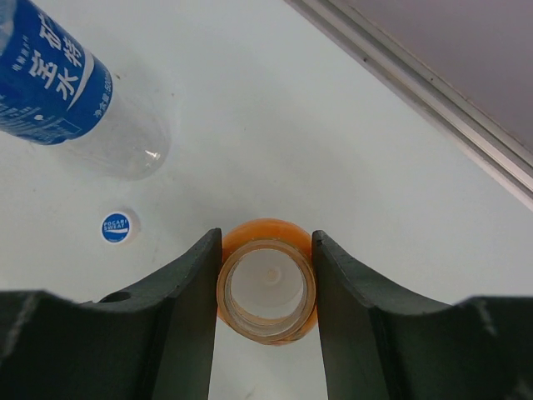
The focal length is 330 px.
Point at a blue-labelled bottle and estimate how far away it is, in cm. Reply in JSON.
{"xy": [60, 97], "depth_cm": 16.9}
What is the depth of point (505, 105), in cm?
30.2
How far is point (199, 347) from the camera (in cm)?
10.0
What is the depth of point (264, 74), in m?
0.307
